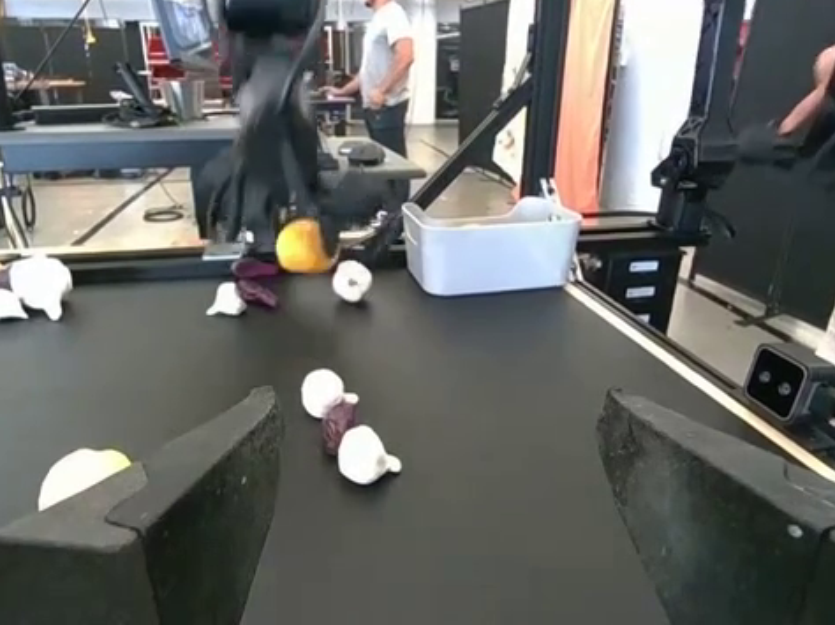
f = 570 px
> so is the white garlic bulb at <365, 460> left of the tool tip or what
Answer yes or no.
Yes.
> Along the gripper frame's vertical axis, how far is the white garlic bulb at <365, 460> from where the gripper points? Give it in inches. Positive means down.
5.8
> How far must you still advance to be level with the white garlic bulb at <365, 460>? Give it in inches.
7.9
